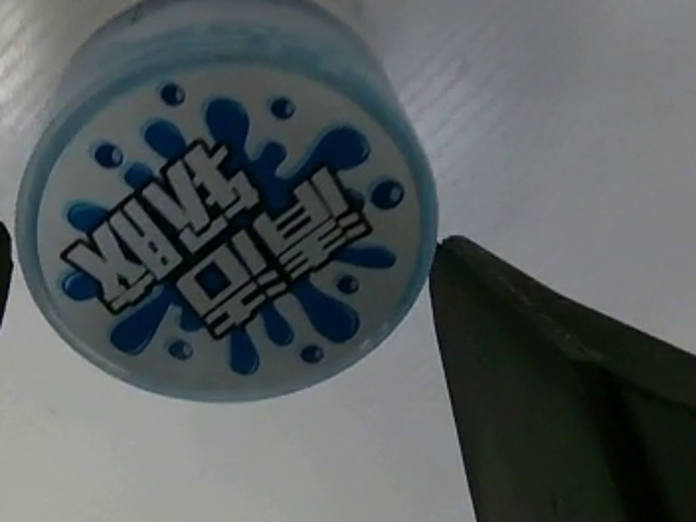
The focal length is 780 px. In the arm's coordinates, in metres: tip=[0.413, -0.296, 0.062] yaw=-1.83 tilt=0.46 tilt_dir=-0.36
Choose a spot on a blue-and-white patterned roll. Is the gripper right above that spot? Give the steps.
Blue-and-white patterned roll: pixel (228, 250)
Spot straight below the gripper: (215, 244)
Error right in the picture ≈ 0.002 m
Error up in the picture ≈ 0.015 m
Picture right, in the arm's axes = (cos(yaw), sin(yaw)) = (cos(-1.83), sin(-1.83)) = (-0.256, -0.967)
Picture up, in the arm's axes = (-sin(yaw), cos(yaw)) = (0.967, -0.256)
Move = error right * picture right + error up * picture up = 0.002 * (-0.256, -0.967) + 0.015 * (0.967, -0.256) = (0.014, -0.006) m
New position = tip + move = (0.413, -0.296) + (0.014, -0.006) = (0.427, -0.302) m
Distance to move = sqrt(0.014^2 + (-0.006)^2) = 0.015 m
Lined up (within 0.02 m)? 0.015 < 0.02, so yes
